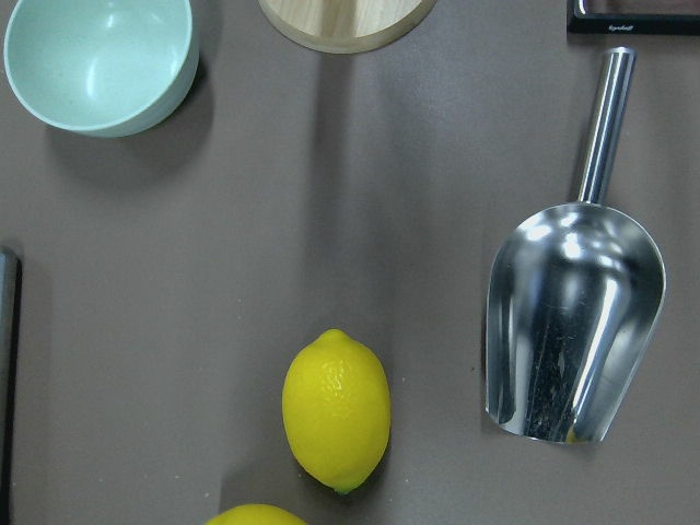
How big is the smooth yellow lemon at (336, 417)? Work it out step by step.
Real span ≈ 9.1 cm
Endpoints: (336, 329), (336, 490)
Span in the image = 490 − 329 = 161 px
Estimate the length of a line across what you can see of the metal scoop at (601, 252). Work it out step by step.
Real span ≈ 8.4 cm
Endpoints: (524, 222), (664, 278)
Span in the image = √((664 − 524)² + (278 − 222)²) = 151 px
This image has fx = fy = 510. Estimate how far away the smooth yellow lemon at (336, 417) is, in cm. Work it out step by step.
Depth = focal length × real span / span in the image = 510 × 9.1 / 161 = 28.8 cm
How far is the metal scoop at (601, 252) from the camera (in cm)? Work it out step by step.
Depth = focal length × real span / span in the image = 510 × 8.4 / 151 = 28.4 cm
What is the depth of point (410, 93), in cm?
36.5
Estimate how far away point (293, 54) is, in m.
0.381
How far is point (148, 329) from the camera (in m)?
0.362
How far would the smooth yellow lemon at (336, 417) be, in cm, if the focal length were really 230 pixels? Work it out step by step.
Depth = focal length × real span / span in the image = 230 × 9.1 / 161 = 13.0 cm
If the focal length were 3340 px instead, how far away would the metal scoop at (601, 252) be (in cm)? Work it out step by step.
Depth = focal length × real span / span in the image = 3340 × 8.4 / 151 = 185.8 cm
